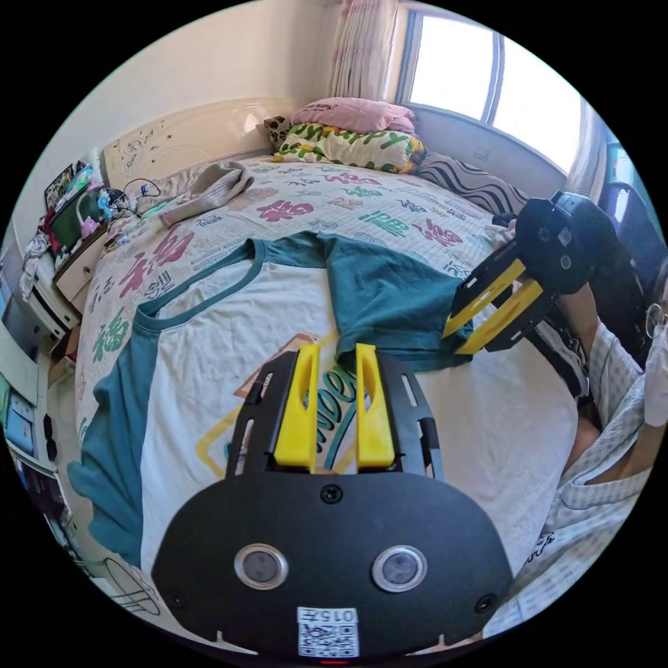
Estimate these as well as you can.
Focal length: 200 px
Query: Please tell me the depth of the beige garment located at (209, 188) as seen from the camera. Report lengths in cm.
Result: Around 39.2 centimetres.
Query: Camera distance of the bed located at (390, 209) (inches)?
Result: About 17.7 inches.
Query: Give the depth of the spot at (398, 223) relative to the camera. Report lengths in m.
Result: Roughly 0.409 metres from the viewpoint.
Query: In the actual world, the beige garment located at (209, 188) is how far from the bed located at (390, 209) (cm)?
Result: They're about 53.0 centimetres apart.
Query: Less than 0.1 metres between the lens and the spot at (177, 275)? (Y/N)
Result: N
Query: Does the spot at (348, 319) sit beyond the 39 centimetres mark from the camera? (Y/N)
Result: N
